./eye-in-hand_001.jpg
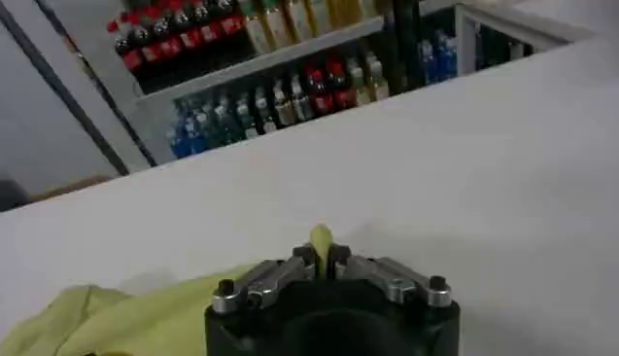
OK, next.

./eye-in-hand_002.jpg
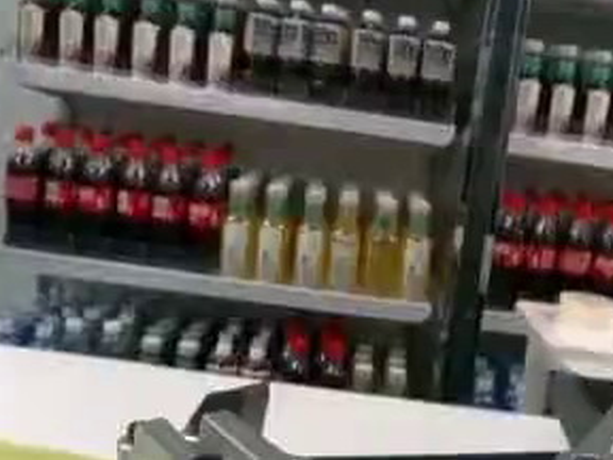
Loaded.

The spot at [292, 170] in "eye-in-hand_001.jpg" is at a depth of 14 inches.
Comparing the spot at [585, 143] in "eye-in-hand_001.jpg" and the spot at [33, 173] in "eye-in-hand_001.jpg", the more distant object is the spot at [33, 173] in "eye-in-hand_001.jpg".
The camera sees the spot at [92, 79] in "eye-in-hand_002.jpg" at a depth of 56 inches.
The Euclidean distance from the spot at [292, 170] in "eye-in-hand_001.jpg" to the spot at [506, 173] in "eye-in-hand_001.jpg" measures 8 inches.
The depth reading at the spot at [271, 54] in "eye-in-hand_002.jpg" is 56 inches.
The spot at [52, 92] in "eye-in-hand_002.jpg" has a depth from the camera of 66 inches.
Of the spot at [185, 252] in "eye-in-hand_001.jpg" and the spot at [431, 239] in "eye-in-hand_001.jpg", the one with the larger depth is the spot at [185, 252] in "eye-in-hand_001.jpg".
